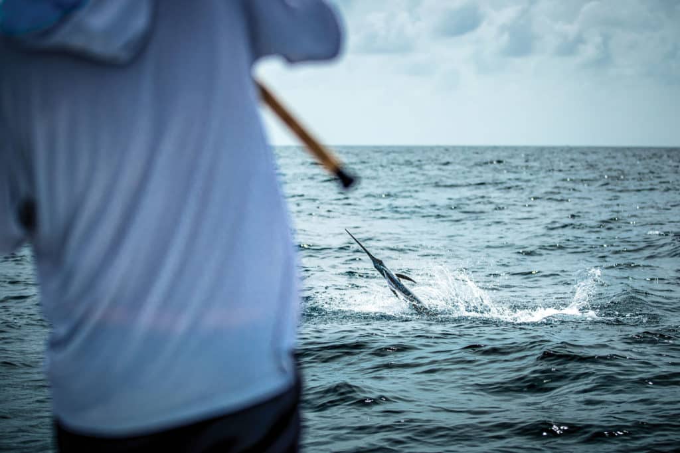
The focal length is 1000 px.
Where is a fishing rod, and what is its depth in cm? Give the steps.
Pixel: (307, 139)
Edge pixels: (255, 80), (351, 185)
Size in the image = sqrt((351 - 255)**2 + (185 - 80)**2) = 142 px
Actual size ~ 29.0 cm
Distance = focal length * actual size / size in the image = 1000 * 29.0 / 142 = 204.2 cm
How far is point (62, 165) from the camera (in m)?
1.978
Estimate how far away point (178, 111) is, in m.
1.988
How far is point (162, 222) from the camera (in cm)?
198.5
